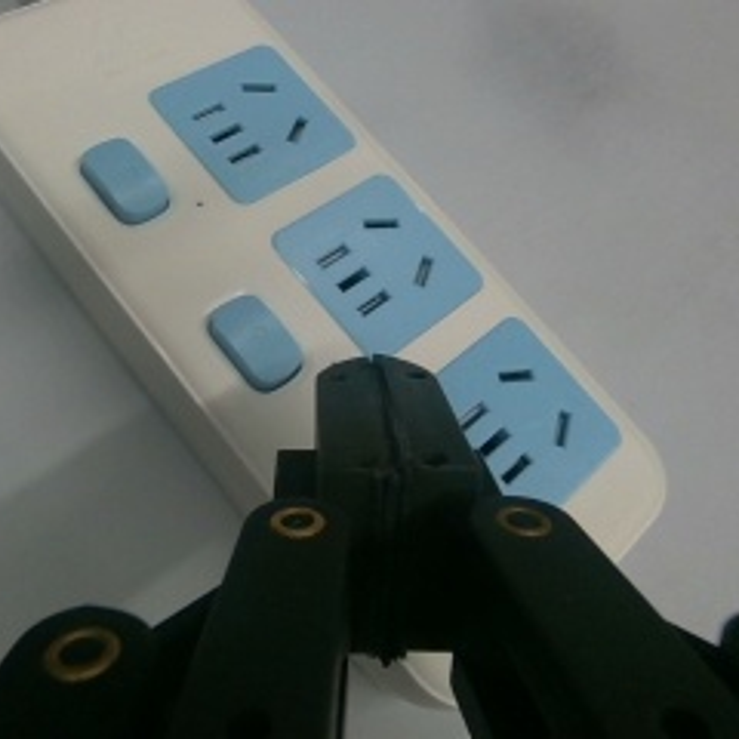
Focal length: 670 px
If this image were shown on a transparent display and viewed from its back, is the top outlet @ (257,124) to the left or right of the blue switch @ (118,173)? -> Left
If the arm must approach the power strip @ (260,257) from the side without crossing over the blue switch @ (118,173) in the image, should it come from the right or left? -> Right
